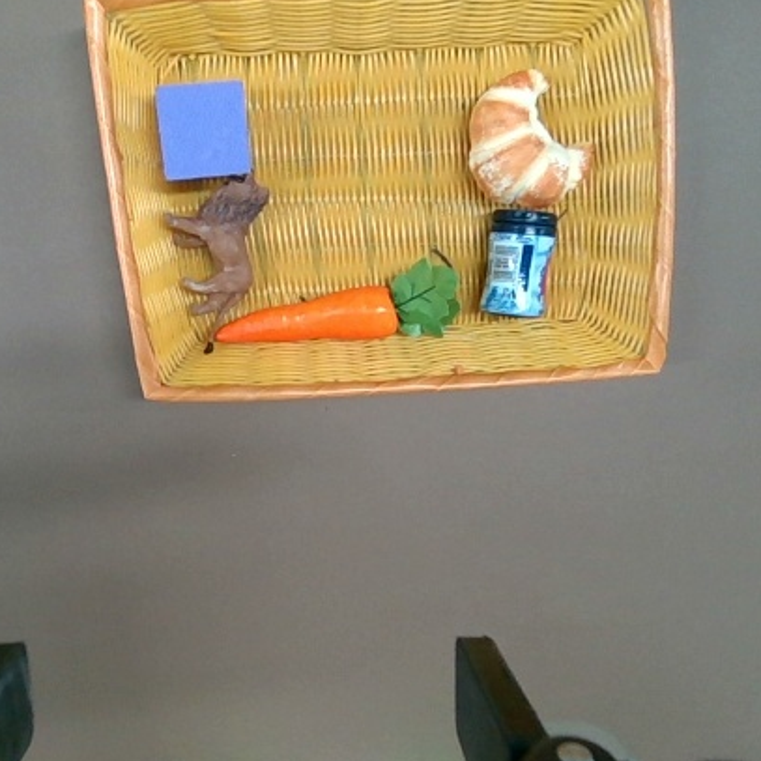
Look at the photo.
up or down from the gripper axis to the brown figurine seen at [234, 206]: Up.
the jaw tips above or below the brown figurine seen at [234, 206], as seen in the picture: Below.
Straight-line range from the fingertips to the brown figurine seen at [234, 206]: 426 mm.
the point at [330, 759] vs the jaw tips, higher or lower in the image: Lower.
